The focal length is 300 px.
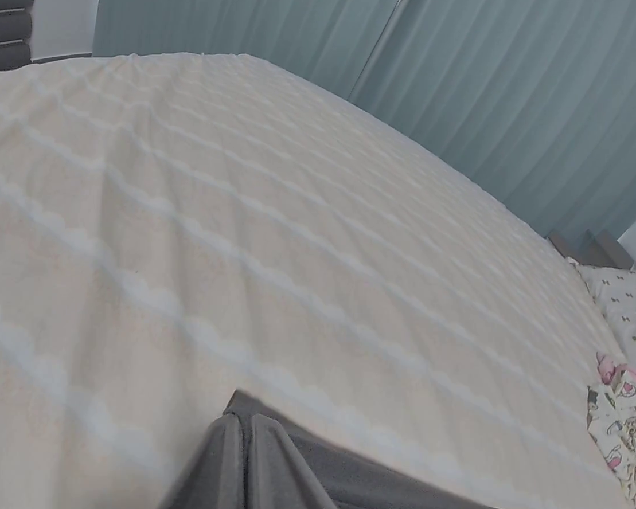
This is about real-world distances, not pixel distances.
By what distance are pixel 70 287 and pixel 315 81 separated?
4.955ft

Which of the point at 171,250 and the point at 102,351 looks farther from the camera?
the point at 171,250

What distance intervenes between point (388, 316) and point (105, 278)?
230 millimetres

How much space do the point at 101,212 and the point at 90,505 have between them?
18.7cm

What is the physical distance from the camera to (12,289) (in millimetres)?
113

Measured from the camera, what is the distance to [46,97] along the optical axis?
25.1cm

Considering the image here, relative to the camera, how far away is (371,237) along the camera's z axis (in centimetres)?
35.9

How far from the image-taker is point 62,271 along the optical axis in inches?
5.42

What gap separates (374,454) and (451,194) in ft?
2.335

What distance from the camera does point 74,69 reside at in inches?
12.76

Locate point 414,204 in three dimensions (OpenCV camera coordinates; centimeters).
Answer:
(17.0, -8.6, 52.6)

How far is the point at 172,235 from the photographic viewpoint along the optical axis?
0.205m

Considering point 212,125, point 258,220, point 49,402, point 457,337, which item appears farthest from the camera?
point 212,125

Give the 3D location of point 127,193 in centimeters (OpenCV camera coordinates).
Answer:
(-15.6, -5.4, 21.2)

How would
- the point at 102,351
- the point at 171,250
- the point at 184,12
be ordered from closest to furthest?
the point at 102,351, the point at 171,250, the point at 184,12

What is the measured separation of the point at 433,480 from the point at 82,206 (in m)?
0.326

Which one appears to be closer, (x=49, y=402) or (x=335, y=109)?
(x=49, y=402)

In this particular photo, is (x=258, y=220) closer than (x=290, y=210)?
Yes

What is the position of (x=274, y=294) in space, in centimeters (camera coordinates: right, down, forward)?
(-3.2, 3.0, 22.0)

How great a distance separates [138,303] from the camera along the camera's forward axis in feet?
0.509

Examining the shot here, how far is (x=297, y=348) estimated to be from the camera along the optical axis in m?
0.196

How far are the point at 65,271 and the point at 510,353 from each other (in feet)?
1.518

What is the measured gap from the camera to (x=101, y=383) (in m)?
0.114
